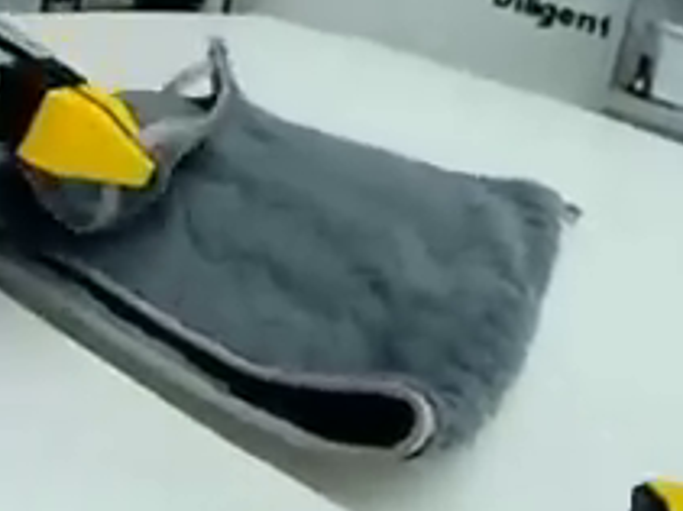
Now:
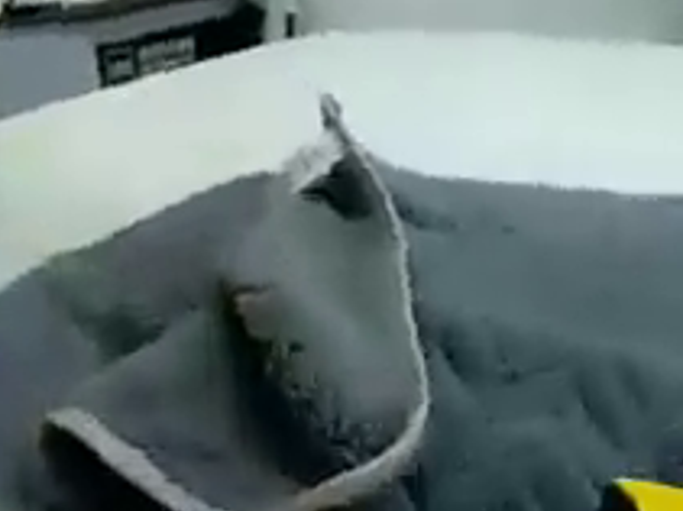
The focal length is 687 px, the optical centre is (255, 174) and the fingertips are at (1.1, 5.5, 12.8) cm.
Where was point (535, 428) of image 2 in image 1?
[279, 230]
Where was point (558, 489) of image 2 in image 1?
[280, 260]
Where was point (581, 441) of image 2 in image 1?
[304, 242]
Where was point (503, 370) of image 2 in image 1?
[271, 201]
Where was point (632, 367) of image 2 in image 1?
[355, 223]
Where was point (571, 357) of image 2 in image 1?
[320, 208]
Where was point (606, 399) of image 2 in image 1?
[332, 232]
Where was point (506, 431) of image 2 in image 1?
[259, 226]
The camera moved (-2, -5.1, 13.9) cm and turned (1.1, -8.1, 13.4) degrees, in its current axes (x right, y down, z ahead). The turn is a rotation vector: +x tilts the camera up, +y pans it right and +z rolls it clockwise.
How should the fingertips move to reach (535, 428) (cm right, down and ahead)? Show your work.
In image 1: (279, 230)
Lens distortion: too large to triangulate
Depth ≈ 18.4 cm
Right of the camera ≈ 8.4 cm
Down from the camera ≈ 7.6 cm
Offset = (right, down, depth) − fingertips = (8.4, 7.6, 18.4) − (1.1, 5.5, 12.8) = (7.3, 2.1, 5.6) cm
Would closing now pinch that exact spot? no
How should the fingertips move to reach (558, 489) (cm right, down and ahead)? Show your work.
In image 1: (280, 260)
Lens distortion: too large to triangulate
Depth ≈ 16.3 cm
Right of the camera ≈ 8.4 cm
Down from the camera ≈ 8.8 cm
Offset = (right, down, depth) − fingertips = (8.4, 8.8, 16.3) − (1.1, 5.5, 12.8) = (7.3, 3.3, 3.5) cm
Would closing now pinch that exact spot? no
